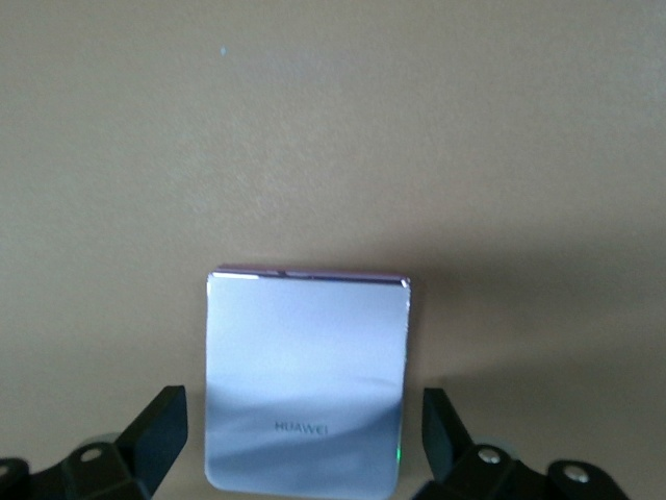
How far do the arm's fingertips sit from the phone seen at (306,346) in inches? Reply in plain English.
About 1.2in.
